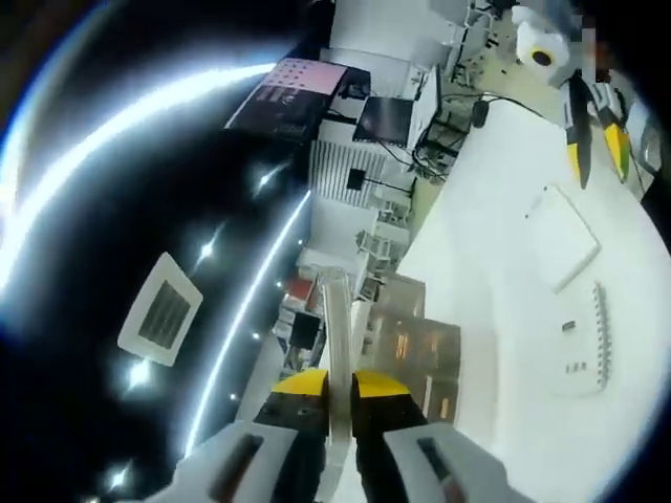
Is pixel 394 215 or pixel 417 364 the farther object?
pixel 394 215

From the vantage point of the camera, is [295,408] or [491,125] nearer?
[295,408]

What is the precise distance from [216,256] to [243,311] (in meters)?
1.241

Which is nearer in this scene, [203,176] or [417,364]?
[417,364]

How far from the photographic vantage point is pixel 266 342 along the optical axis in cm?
501.4

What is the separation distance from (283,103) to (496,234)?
833 millimetres

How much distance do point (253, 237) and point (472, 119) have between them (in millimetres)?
3693

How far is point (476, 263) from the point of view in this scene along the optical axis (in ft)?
1.346

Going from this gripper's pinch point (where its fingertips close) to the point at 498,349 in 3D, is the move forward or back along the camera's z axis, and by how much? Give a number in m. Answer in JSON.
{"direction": "forward", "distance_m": 0.139}

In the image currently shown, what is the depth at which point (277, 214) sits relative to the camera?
429.6 centimetres

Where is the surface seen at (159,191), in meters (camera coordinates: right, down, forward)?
(-1.698, -0.707, 1.477)

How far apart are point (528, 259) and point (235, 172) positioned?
3.158 meters

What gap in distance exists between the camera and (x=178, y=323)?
1.763m

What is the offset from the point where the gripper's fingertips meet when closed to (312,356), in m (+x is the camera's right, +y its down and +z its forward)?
(-0.591, 1.934, 4.413)

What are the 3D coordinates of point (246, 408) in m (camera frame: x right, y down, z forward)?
(-2.178, 3.321, 4.059)

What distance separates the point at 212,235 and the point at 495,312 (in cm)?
297.5

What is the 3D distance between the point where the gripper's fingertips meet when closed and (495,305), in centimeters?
32.8

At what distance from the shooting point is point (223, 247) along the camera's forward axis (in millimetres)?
2860

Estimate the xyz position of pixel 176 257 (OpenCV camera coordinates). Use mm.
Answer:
(-1813, -99, 1966)

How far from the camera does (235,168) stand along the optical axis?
2541 millimetres

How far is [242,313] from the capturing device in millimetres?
3548

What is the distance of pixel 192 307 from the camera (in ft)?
6.502

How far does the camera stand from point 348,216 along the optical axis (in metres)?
5.469

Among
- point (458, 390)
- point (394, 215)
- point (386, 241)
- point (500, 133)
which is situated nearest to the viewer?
point (458, 390)

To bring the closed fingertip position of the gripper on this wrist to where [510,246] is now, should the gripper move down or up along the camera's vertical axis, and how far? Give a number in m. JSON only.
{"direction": "up", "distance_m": 0.084}

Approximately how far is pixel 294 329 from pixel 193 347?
5.109 feet

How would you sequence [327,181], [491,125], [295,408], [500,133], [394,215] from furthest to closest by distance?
[327,181]
[394,215]
[491,125]
[500,133]
[295,408]
